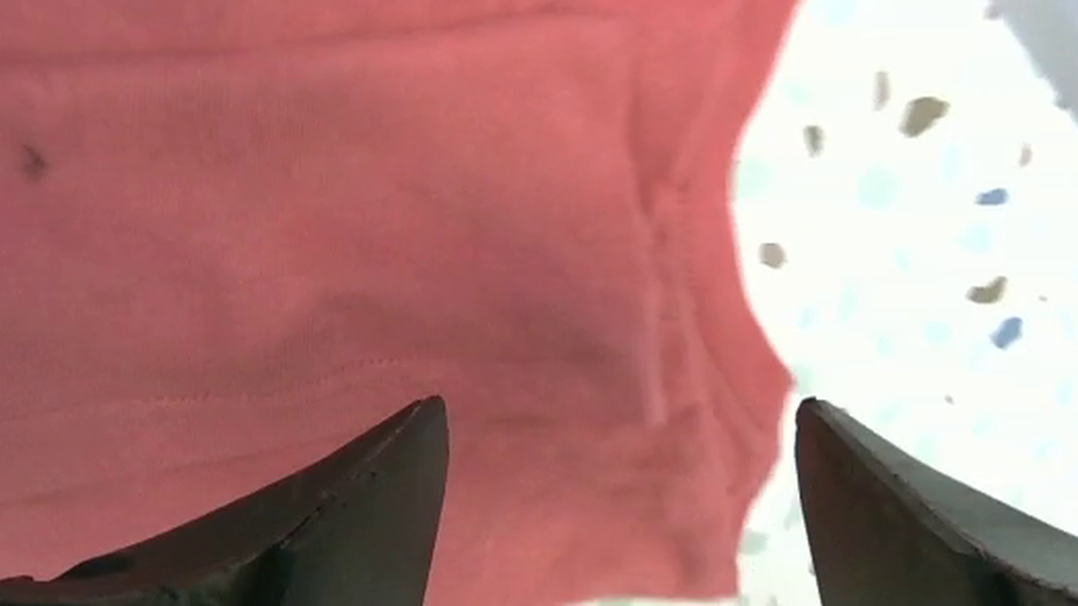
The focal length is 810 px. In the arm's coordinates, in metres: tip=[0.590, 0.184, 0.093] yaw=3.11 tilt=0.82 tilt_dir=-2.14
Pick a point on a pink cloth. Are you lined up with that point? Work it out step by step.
Pink cloth: pixel (351, 112)
Going straight down, the gripper lands at: (497, 348)
Error right in the picture ≈ -0.034 m
Error up in the picture ≈ 0.056 m
Picture right, in the arm's axes = (cos(yaw), sin(yaw)) = (cos(3.11), sin(3.11)) = (-1.000, 0.032)
Picture up, in the arm's axes = (-sin(yaw), cos(yaw)) = (-0.032, -1.000)
Move = error right · picture right + error up · picture up = -0.034 · (-1.000, 0.032) + 0.056 · (-0.032, -1.000) = (0.032, -0.057) m
Goal = tip + move = (0.590, 0.184) + (0.032, -0.057) = (0.622, 0.127) m
Distance to move = √(0.032² + (-0.057)²) = 0.065 m
Lined up (within 0.02 m)? 0.065 ≥ 0.02, so no
